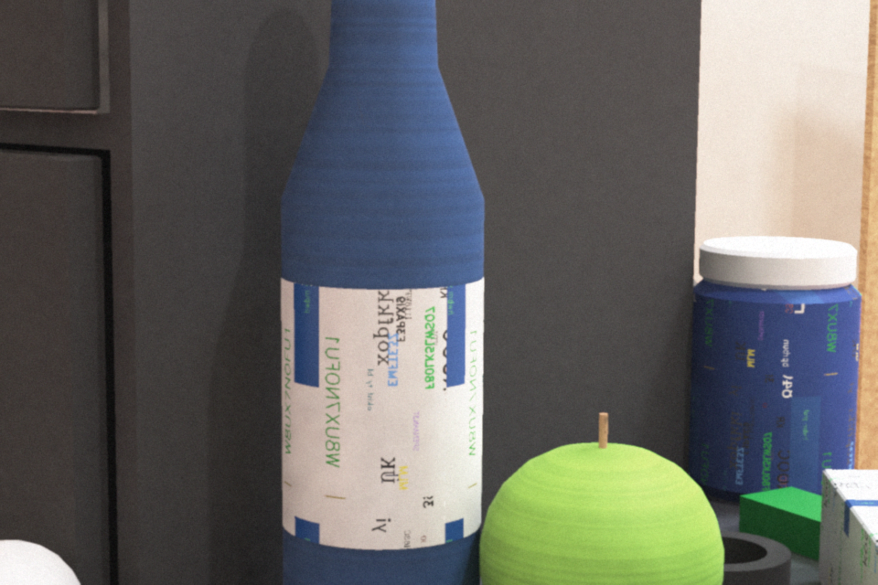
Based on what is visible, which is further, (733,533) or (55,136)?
(733,533)

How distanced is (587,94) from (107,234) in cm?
30.9

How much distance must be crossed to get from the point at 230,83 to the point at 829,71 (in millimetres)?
3273

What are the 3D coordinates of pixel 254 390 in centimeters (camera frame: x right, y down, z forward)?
(-5.7, 3.0, 51.7)

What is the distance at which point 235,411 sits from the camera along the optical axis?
1.682 ft

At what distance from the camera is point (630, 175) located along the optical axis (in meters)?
0.65

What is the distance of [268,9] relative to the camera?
1.662ft

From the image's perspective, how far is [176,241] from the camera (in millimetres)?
489

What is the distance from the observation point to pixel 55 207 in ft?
1.58

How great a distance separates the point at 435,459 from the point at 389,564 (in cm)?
3.3

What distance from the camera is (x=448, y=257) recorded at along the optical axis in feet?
1.55

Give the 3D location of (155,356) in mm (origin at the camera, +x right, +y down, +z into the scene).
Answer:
(-83, 19, 488)

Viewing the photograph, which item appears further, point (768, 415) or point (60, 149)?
point (60, 149)

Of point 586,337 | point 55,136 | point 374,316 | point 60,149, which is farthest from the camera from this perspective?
point 60,149

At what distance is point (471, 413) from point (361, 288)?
0.05 metres

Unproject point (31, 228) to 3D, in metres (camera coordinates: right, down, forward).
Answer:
(-0.120, -0.019, 0.492)

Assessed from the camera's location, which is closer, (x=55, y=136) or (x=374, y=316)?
(x=374, y=316)

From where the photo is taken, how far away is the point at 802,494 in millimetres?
642

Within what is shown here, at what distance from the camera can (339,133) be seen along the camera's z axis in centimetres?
47.2

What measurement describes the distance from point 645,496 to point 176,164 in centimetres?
16.5

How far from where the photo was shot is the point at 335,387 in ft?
1.56

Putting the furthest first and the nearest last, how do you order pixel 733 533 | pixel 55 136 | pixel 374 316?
pixel 733 533, pixel 55 136, pixel 374 316

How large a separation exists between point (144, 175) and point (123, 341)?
0.05m
